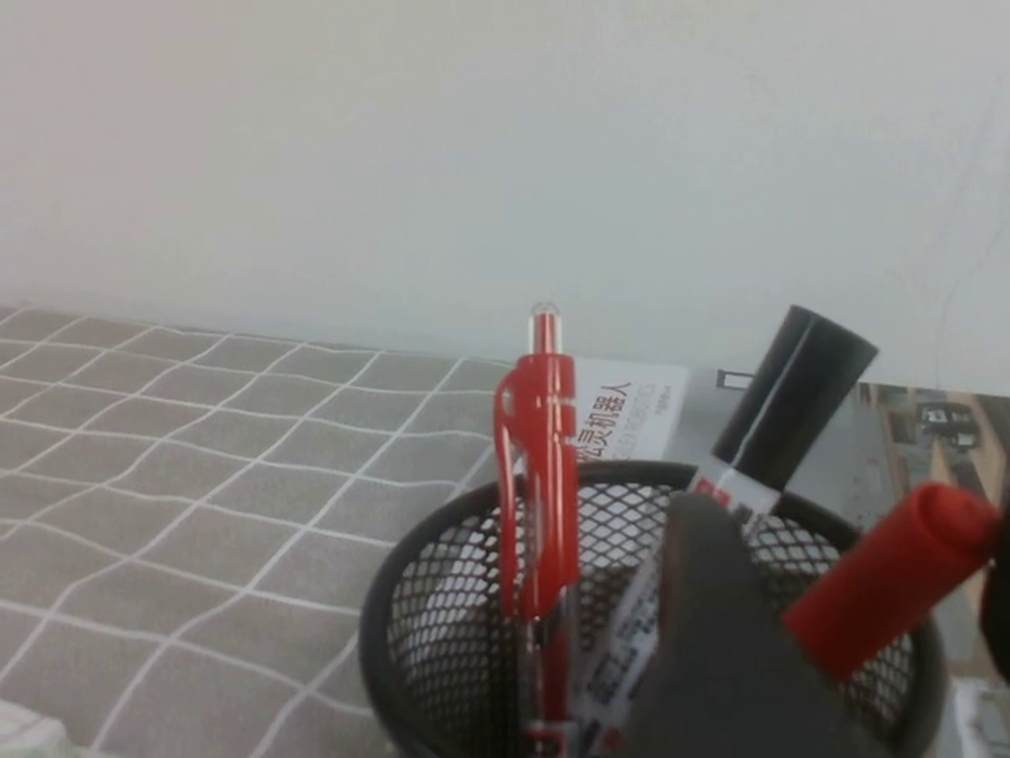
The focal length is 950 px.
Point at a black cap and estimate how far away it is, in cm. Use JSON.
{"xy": [815, 362], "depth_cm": 16.6}
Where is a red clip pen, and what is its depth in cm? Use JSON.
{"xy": [534, 398], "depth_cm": 18.7}
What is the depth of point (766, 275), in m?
0.440
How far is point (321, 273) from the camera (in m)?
0.528
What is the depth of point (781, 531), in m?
0.181
